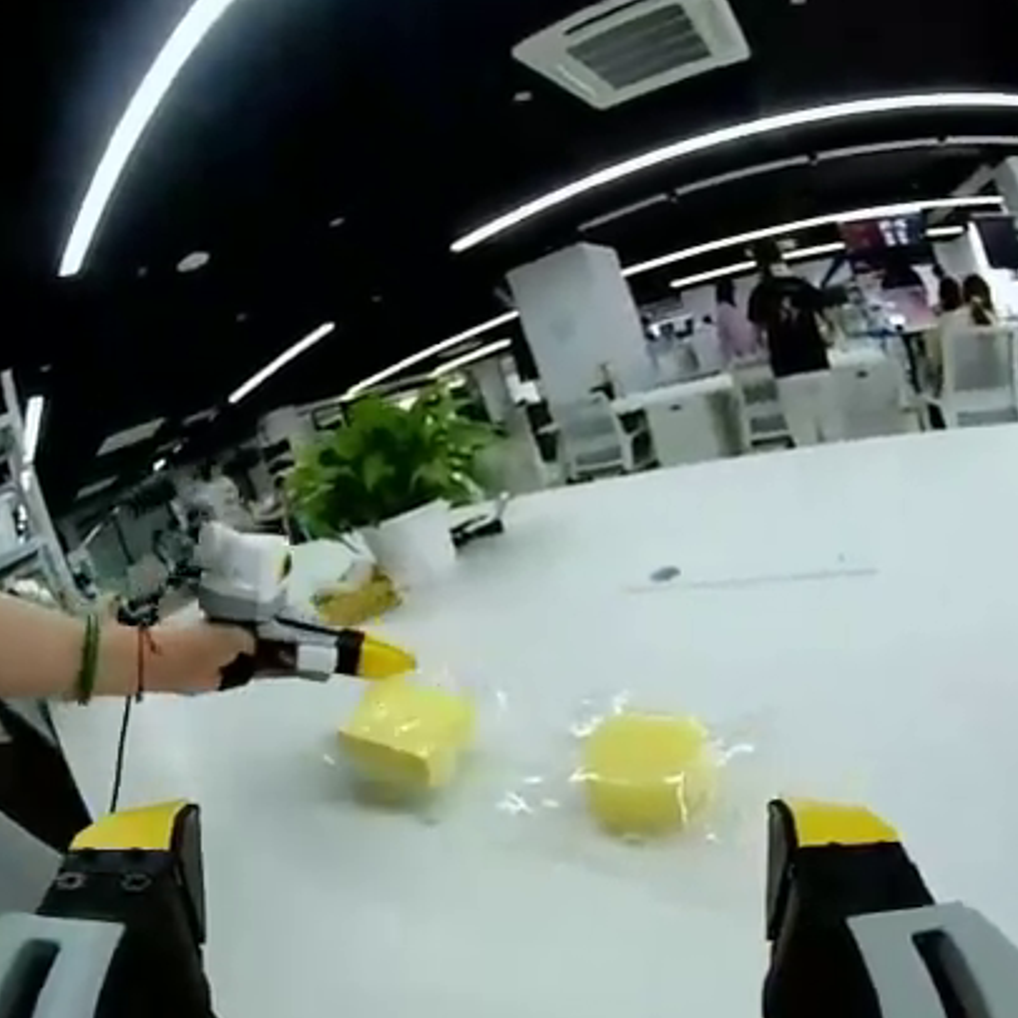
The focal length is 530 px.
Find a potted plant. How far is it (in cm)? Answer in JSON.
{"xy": [383, 478], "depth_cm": 77.7}
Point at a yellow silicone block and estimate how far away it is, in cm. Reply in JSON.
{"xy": [644, 762], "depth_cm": 27.5}
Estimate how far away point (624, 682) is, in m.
0.424
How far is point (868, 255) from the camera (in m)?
2.081
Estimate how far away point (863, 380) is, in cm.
220.7
